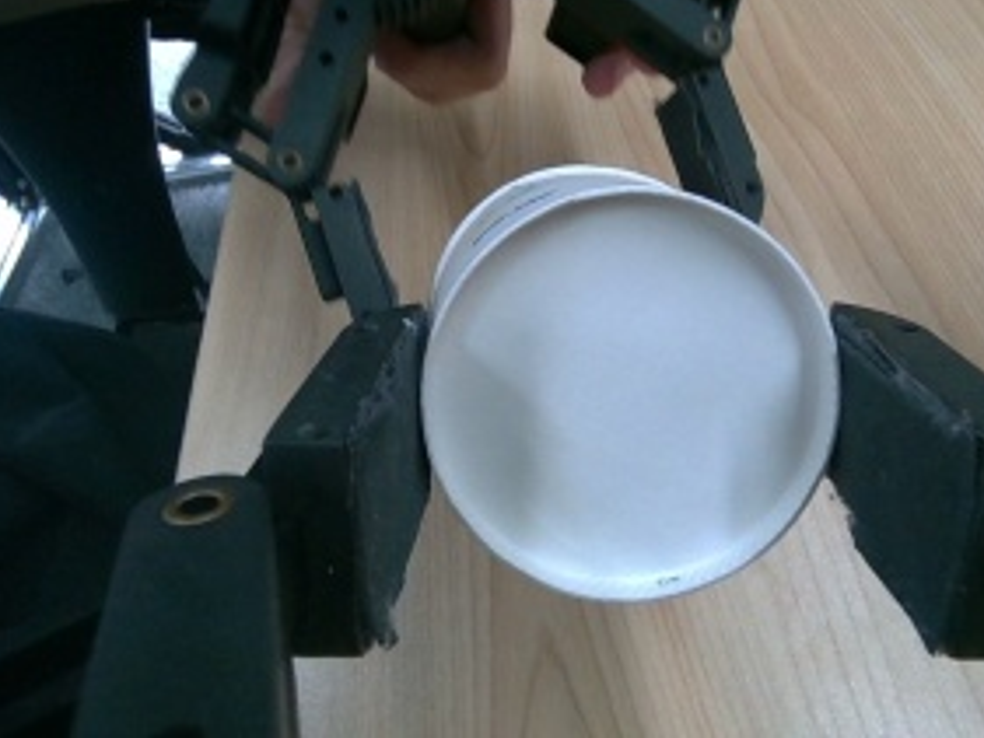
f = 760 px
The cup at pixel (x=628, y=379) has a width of 50mm.
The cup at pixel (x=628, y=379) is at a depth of 91mm.
